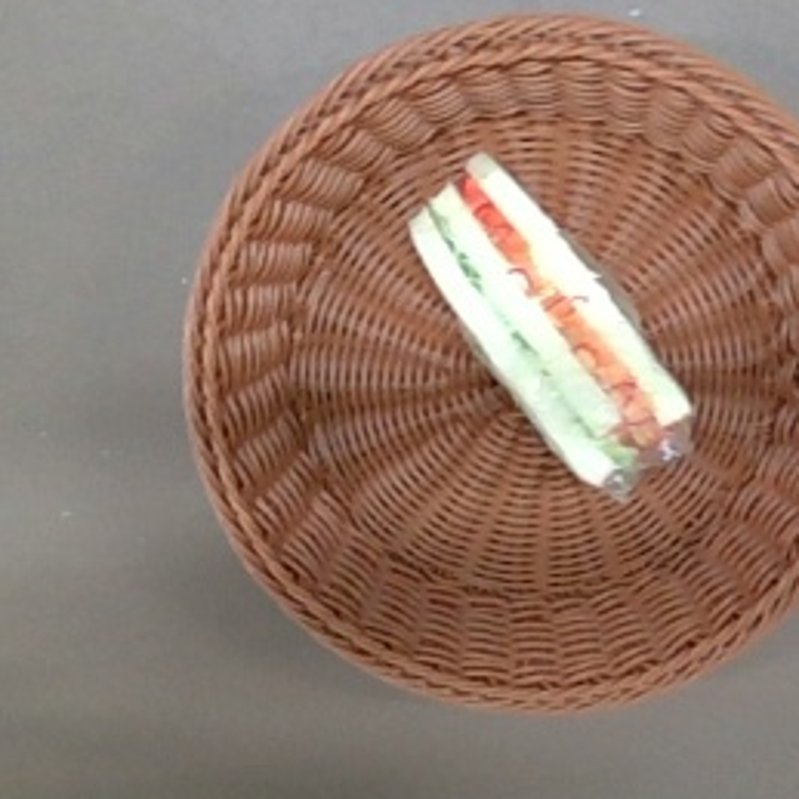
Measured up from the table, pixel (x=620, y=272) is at 16 millimetres.
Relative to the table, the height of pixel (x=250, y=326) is 35 millimetres.
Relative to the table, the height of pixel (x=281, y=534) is 41 millimetres.
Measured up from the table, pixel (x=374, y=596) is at 29 millimetres.
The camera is 541 millimetres above the table.
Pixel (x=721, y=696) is 0 millimetres above the table.
